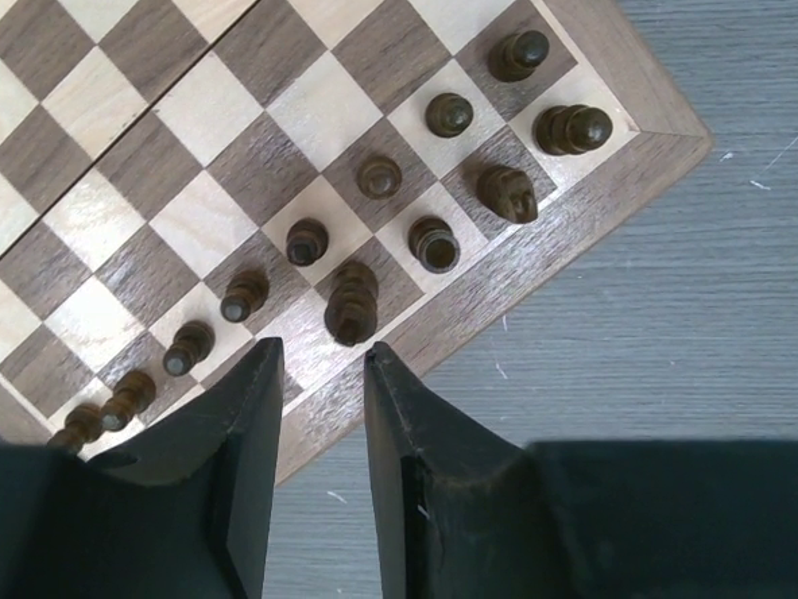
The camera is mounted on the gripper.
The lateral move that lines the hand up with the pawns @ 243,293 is 2.7 centimetres to the left.
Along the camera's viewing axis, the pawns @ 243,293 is 20.2 centimetres out.
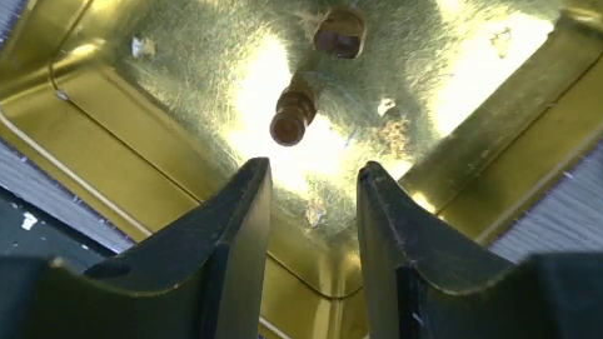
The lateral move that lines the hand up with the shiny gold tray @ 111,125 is 8.7 centimetres to the left.
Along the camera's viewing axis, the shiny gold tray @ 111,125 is 23.3 centimetres out.
